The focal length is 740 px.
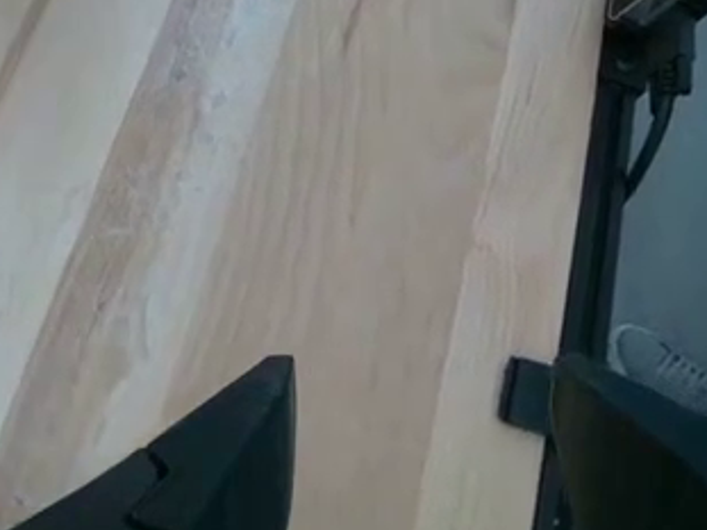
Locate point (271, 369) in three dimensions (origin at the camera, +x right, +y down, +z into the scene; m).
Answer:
(-0.011, 0.014, 0.101)

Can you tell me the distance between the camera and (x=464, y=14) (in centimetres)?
32.6

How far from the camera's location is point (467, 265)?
0.29 meters

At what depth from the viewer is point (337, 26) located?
1.009ft

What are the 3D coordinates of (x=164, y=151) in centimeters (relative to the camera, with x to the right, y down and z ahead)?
(-7.0, -4.3, 27.4)

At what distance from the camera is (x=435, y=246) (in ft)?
0.96

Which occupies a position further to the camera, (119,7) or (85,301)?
(119,7)

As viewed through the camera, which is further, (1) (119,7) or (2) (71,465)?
(1) (119,7)

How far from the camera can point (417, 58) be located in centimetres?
31.3

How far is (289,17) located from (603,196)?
0.15 meters

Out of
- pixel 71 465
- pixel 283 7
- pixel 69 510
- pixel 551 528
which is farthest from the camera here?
pixel 283 7

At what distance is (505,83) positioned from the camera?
0.32 metres

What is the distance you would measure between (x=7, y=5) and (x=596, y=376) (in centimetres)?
26.6

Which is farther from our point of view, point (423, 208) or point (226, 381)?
point (423, 208)

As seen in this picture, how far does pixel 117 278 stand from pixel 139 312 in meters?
0.01

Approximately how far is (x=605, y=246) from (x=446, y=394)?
0.10 m

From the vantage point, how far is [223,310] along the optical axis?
10.39 inches

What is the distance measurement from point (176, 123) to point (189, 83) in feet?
0.06

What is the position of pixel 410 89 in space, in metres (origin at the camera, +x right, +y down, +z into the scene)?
(0.024, -0.074, 0.308)

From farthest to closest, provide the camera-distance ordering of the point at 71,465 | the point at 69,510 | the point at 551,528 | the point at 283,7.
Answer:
the point at 283,7 → the point at 551,528 → the point at 71,465 → the point at 69,510

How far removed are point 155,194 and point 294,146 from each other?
57 mm

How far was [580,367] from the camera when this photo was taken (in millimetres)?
101

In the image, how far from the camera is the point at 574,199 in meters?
0.31
